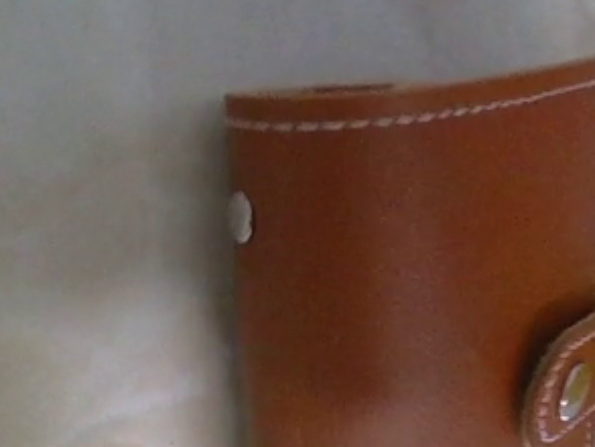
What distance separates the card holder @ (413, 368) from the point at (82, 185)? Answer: 2.0 in
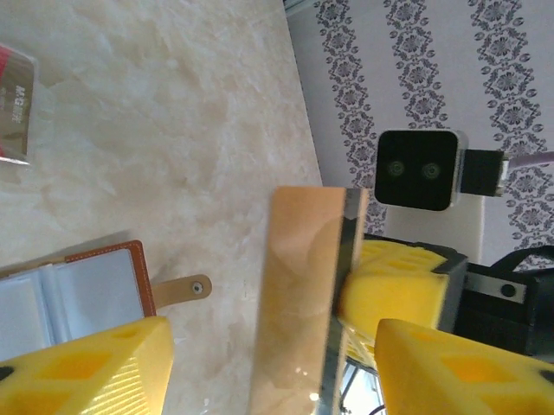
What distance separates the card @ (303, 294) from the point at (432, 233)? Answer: 4.3 in
